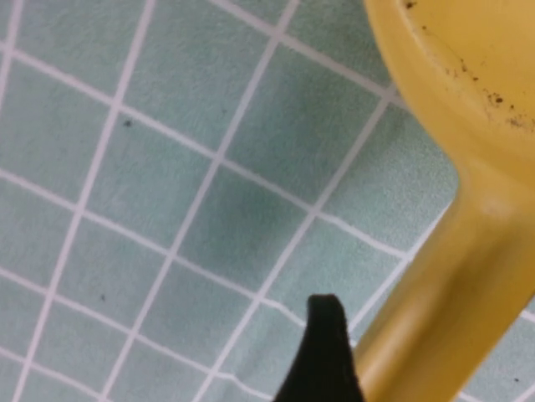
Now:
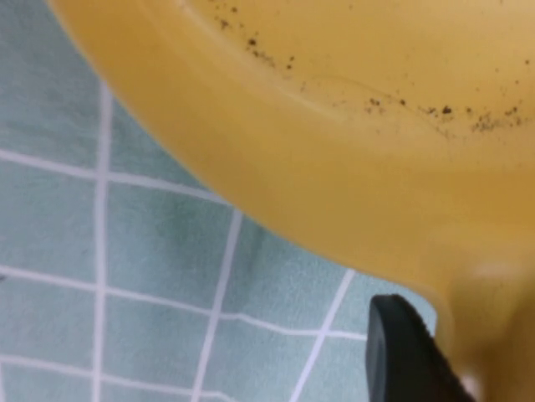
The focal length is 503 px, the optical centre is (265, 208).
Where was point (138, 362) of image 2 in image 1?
[217, 248]
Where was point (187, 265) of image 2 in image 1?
[310, 151]
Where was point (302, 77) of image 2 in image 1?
out of view
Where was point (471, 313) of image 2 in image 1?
on the gripper
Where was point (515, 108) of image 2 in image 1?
out of view
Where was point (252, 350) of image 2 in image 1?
[334, 260]
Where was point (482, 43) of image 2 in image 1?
out of view
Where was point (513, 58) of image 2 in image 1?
out of view
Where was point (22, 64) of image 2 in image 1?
out of view
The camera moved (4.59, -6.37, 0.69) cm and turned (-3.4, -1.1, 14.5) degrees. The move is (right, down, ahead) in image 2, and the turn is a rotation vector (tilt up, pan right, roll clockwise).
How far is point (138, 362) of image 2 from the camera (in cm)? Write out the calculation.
Same point in image 1: (217, 248)
Lens distortion: small
Without the rotation = (217, 248) rotated by (3.4, 1.1, -14.5) degrees = (235, 228)
Disparity in y = 228 − 362 = -134 px
Pixels from centre = 228 − 208 = 20 px
Depth = (focal length × move down − pixels from centre × move ahead) / disparity = (503 × (-6.37) − 20 × 0.69) / (-134) = (-3204.11 − 13.8) / (-134) = -3217.91 / (-134) = 24.0 cm
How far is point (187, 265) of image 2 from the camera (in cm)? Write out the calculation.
Same point in image 1: (310, 151)
Lens distortion: small
Without the rotation = (310, 151) rotated by (3.4, 1.1, -14.5) degrees = (300, 110)
Disparity in y = 110 − 265 = -155 px
Pixels from centre = 110 − 208 = -98 px
Depth = (focal length × move down − pixels from centre × move ahead) / disparity = (503 × (-6.37) − (-98) × 0.69) / (-155) = (-3204.11 − (-67.62)) / (-155) = -3136.49 / (-155) = 20.2 cm
